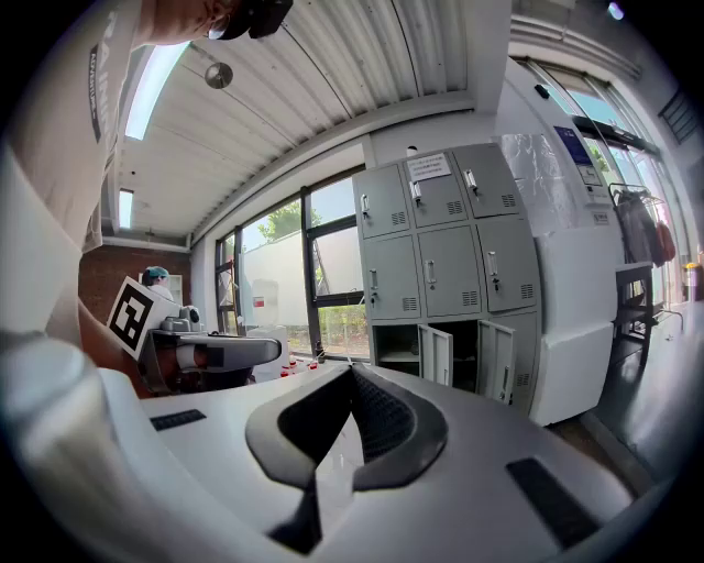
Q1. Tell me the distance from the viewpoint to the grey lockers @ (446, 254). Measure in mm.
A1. Roughly 731 mm

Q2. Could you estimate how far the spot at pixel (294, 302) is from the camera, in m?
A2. Roughly 2.060 m

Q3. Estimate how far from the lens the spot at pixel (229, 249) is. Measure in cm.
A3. Roughly 287.9 cm

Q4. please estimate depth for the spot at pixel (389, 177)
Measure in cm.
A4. Roughly 84.6 cm

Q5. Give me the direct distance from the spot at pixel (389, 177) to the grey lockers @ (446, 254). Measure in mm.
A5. Roughly 536 mm

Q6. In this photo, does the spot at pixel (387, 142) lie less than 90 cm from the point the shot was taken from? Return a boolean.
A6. False

